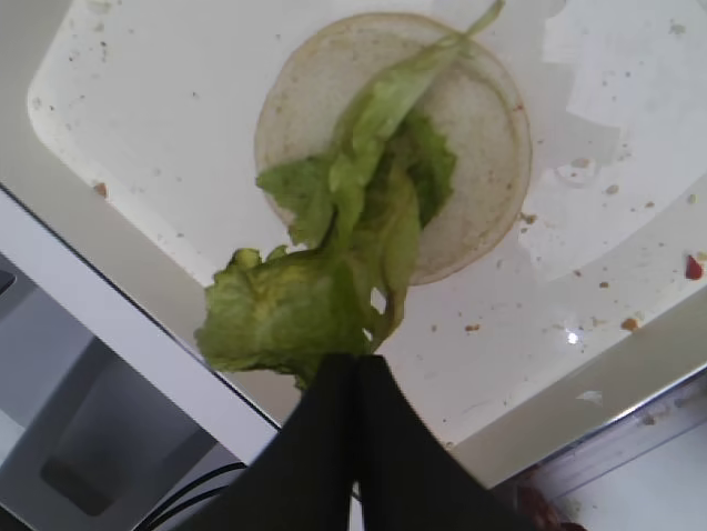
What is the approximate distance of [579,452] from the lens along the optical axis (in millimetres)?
230

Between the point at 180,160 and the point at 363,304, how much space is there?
12.5 centimetres

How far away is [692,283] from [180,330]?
193 mm

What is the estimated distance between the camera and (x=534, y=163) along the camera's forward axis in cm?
18.5

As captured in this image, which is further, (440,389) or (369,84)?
(440,389)

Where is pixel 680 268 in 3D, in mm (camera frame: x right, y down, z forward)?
(113, 1, 188)

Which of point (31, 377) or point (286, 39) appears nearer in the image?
point (286, 39)

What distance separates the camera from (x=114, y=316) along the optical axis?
26.2cm

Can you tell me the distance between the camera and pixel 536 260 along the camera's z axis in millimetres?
199

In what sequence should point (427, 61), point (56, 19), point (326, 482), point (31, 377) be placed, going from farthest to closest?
point (31, 377) → point (56, 19) → point (427, 61) → point (326, 482)

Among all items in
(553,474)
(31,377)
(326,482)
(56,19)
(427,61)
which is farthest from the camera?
(31,377)

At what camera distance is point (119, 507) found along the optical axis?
0.363 meters

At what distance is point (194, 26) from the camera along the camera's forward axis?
0.193 metres

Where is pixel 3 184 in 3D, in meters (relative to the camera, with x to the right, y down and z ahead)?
(-0.136, -0.031, 0.212)

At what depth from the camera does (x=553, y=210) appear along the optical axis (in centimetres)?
19.0

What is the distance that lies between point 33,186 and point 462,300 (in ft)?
0.581

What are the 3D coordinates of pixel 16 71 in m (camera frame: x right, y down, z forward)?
(-0.131, -0.075, 0.210)

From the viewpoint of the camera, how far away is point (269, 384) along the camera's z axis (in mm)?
236

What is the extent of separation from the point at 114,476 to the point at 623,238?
0.401m

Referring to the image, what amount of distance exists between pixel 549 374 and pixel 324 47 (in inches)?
5.91

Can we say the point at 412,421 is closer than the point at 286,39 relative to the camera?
Yes

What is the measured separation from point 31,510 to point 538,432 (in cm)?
28.2

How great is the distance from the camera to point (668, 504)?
0.760ft
